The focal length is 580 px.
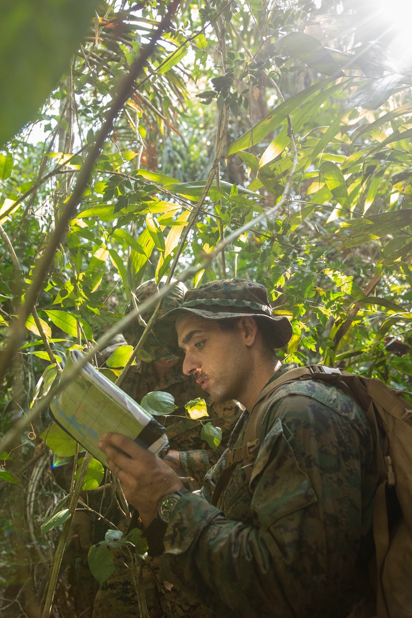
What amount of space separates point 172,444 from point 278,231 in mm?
1296

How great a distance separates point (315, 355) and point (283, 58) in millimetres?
1625

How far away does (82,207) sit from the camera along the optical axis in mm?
2266

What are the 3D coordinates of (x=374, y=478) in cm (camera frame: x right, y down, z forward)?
(40, 40, 138)

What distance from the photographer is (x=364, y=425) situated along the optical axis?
141 centimetres

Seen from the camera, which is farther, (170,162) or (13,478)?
(170,162)

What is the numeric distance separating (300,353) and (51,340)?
1042mm

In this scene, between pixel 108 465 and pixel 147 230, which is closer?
pixel 108 465

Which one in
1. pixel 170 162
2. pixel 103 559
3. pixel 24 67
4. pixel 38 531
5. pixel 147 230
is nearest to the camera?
pixel 24 67

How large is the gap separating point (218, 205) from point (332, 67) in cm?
76

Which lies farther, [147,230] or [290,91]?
[290,91]

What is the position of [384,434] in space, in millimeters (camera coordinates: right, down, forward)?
(436, 306, 1427)

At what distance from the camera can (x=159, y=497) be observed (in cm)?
139

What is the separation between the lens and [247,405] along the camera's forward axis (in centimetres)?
184

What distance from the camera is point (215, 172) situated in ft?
6.09

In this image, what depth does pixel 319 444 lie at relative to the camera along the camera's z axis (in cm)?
128

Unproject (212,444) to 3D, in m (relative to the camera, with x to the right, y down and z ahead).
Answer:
(0.02, 0.42, 1.81)

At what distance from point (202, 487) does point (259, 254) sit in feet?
2.88

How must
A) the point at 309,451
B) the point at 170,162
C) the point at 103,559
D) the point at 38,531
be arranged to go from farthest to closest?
the point at 170,162 → the point at 38,531 → the point at 103,559 → the point at 309,451

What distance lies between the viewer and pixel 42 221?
9.46 ft

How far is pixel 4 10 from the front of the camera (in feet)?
0.75

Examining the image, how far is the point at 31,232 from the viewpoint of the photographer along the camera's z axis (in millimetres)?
3358

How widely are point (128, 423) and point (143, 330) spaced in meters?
1.76
